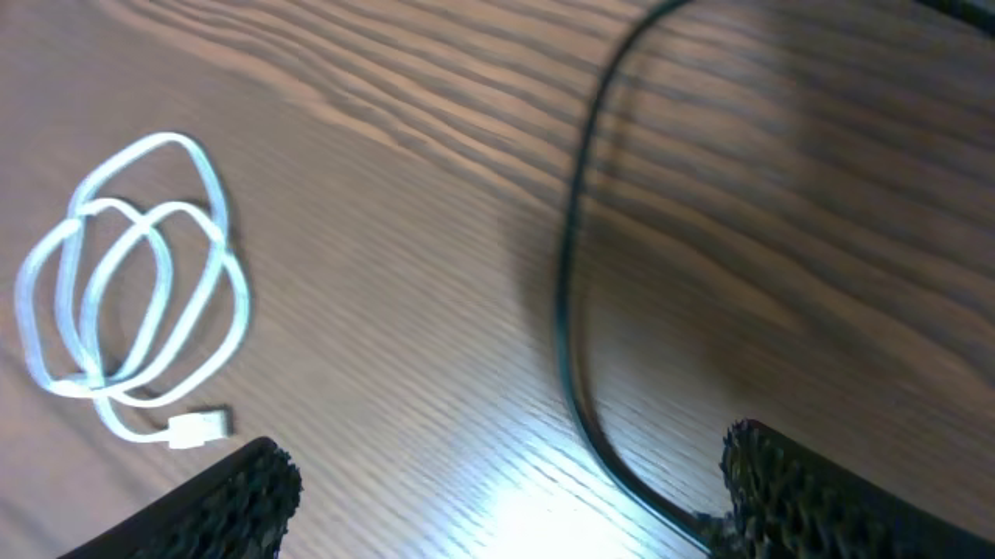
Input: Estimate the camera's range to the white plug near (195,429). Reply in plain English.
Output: From the lens, the white plug near (195,429) is about 21.6 cm away.
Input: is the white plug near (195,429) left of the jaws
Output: Yes.
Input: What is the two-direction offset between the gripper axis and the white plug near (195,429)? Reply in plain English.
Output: The in-plane displacement from the gripper axis to the white plug near (195,429) amounts to 13.2 cm to the left and 8.1 cm down.
